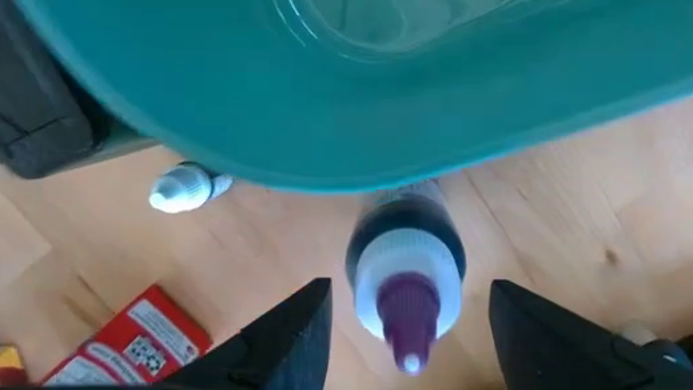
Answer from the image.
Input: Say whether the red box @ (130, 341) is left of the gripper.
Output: yep
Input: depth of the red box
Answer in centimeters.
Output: 17.7
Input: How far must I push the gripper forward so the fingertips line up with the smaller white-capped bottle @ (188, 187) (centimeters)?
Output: 6.1
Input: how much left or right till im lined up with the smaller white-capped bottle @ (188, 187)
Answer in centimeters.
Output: 8.0 left
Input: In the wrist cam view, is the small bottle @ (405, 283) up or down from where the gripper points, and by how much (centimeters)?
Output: 0.9 up
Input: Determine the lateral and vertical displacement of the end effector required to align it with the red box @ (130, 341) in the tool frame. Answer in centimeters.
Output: 11.1 left / 5.1 down
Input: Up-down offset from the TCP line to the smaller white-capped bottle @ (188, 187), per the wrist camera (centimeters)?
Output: 1.2 up
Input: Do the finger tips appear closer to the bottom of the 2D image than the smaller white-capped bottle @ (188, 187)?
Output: yep
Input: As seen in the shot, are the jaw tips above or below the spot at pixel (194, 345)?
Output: above
